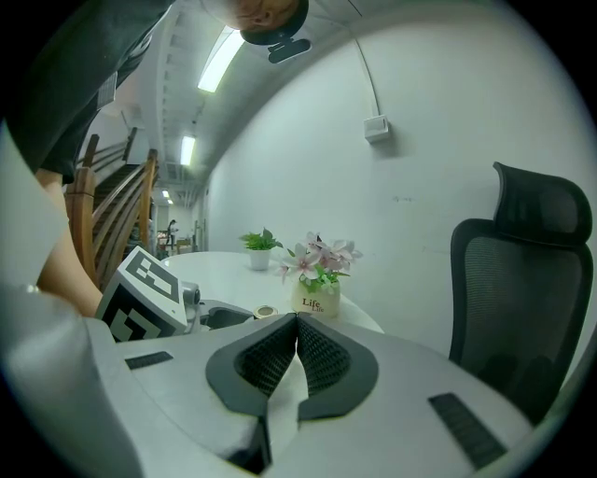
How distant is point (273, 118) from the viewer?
0.86 m

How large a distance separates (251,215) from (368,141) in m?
0.92

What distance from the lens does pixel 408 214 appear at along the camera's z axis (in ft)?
1.21

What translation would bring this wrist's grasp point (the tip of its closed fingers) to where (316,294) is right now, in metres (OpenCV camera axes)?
(0.045, 0.070, 0.185)

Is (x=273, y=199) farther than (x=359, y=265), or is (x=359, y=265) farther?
(x=273, y=199)

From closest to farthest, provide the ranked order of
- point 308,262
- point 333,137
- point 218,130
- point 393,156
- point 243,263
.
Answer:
1. point 308,262
2. point 393,156
3. point 333,137
4. point 243,263
5. point 218,130

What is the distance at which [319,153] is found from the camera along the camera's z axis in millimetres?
599

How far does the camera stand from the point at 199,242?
2.77 meters

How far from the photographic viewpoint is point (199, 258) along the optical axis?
2.284 ft

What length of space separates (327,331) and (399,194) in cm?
47.4

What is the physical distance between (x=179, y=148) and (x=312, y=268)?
3286 millimetres

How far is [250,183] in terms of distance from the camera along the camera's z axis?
3.570 ft

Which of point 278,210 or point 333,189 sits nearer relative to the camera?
point 333,189

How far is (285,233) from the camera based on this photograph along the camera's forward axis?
0.78 meters

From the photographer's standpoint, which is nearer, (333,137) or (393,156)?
(393,156)

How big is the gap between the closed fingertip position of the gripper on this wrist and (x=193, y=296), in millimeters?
117

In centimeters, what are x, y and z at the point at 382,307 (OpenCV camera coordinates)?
(29.9, 24.8, 42.9)

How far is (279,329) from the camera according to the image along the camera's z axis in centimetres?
8.2

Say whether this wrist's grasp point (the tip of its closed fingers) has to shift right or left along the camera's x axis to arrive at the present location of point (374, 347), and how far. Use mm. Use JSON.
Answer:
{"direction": "right", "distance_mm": 44}

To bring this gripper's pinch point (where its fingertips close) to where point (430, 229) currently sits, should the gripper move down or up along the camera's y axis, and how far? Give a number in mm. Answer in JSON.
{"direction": "up", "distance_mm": 79}

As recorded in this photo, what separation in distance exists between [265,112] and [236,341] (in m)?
1.45

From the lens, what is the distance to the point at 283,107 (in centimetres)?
77.9

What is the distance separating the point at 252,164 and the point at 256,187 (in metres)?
0.23

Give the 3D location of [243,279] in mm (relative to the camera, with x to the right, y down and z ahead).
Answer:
(-212, 160, 508)

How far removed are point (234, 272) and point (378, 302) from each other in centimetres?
58.6

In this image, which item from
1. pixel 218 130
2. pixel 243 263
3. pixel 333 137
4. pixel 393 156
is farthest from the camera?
pixel 218 130

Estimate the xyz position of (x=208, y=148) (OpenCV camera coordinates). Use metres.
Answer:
(-1.731, -1.704, 2.148)
